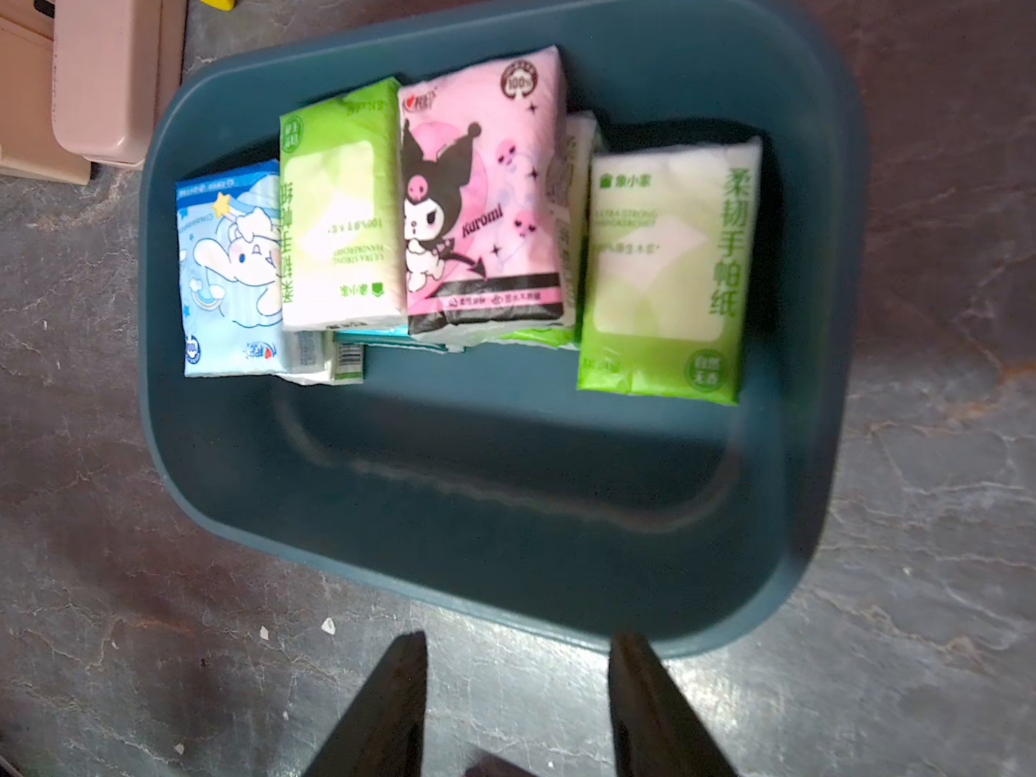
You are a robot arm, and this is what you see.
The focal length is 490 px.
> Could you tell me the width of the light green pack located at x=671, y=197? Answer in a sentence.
Edge to edge, the light green pack located at x=671, y=197 spans 4.8 centimetres.
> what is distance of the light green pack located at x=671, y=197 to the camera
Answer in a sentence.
Relative to the camera, the light green pack located at x=671, y=197 sits at a depth of 15.0 centimetres.
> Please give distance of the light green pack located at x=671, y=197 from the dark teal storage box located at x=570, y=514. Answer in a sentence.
Going straight from the light green pack located at x=671, y=197 to the dark teal storage box located at x=570, y=514 covers 11.5 centimetres.
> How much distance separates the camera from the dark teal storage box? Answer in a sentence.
From the viewpoint of this photo, the dark teal storage box is 19.6 centimetres away.
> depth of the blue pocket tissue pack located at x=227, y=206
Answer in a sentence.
The z-distance from the camera to the blue pocket tissue pack located at x=227, y=206 is 18.4 centimetres.
